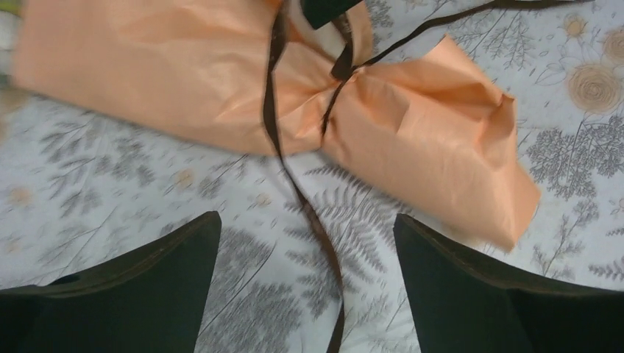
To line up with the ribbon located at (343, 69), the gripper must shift right.
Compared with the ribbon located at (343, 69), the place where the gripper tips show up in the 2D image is lower.
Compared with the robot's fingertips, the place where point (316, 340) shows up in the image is lower.
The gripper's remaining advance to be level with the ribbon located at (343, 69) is 114 millimetres.
